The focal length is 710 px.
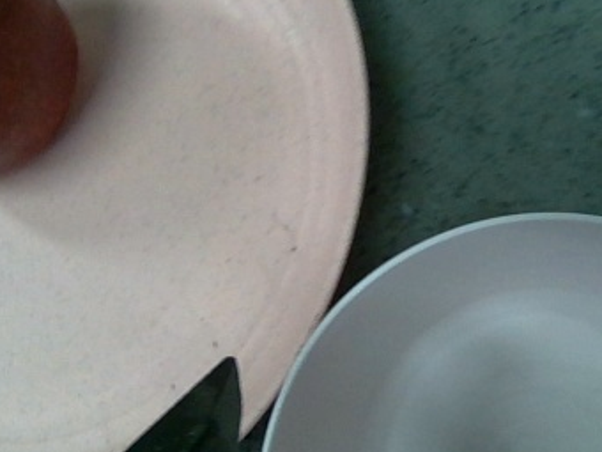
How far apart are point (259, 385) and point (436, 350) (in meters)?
0.046

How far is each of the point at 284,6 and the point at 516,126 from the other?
0.257ft

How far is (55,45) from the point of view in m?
0.206

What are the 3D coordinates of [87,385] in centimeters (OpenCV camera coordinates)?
(-6.1, 4.6, 21.1)

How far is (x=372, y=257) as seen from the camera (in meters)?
0.196

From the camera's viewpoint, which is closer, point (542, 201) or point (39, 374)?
point (542, 201)

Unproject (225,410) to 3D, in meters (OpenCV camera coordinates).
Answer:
(-0.010, 0.024, 0.096)

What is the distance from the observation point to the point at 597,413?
168 millimetres

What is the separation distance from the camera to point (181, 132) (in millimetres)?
222

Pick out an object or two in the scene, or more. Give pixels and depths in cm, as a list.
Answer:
- bowl (523,442): 17.3 cm

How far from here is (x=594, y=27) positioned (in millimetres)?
190

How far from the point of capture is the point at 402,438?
0.181 meters

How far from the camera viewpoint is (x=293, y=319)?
18.5 centimetres

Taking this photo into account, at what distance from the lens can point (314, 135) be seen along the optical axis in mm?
203

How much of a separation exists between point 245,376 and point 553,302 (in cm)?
8.3

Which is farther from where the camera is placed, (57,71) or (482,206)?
(57,71)

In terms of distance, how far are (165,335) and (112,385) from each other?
0.068 feet

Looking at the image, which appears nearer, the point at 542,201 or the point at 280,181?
the point at 542,201
